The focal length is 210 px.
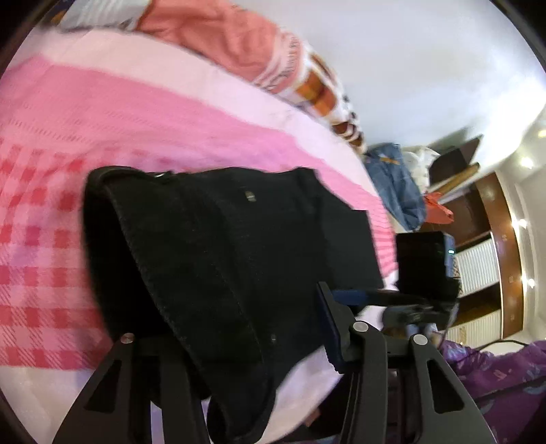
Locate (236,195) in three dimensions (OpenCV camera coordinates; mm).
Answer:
(-34, -33, 192)

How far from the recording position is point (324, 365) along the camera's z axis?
8.32 inches

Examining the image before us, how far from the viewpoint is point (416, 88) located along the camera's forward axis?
1.926 feet

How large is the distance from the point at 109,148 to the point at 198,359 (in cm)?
16.9

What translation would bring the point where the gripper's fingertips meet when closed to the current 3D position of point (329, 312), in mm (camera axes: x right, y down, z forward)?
(26, 3, -40)

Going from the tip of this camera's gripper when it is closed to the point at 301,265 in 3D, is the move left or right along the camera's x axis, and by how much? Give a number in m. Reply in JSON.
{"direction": "right", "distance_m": 0.032}

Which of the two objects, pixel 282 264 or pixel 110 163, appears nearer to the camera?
pixel 110 163

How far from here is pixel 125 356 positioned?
55 mm

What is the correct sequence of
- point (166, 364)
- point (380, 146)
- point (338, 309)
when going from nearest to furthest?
point (166, 364) → point (338, 309) → point (380, 146)

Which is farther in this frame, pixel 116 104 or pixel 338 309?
pixel 116 104

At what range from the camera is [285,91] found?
0.397 m

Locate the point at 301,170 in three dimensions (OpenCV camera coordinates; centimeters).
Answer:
(4.1, -9.0, 30.2)

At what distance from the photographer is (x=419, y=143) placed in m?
1.041

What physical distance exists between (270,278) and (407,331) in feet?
0.591

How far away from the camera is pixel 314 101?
17.76 inches

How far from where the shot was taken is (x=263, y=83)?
0.359 meters

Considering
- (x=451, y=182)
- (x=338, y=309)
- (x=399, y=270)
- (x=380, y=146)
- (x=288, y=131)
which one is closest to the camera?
(x=338, y=309)

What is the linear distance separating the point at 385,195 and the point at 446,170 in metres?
1.787

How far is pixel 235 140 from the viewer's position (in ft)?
0.811

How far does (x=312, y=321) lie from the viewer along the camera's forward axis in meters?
0.215

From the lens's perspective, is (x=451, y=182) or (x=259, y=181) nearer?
(x=259, y=181)

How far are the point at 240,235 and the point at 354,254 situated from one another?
0.246 m

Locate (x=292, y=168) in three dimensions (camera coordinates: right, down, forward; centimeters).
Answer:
(3.1, -10.3, 32.9)

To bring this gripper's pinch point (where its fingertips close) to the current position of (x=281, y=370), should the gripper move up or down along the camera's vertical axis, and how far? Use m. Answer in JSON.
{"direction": "down", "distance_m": 0.093}

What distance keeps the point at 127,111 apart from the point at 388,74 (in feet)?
2.702

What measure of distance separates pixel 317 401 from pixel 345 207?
1.070 ft

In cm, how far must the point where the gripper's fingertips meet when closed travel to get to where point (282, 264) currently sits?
7.9
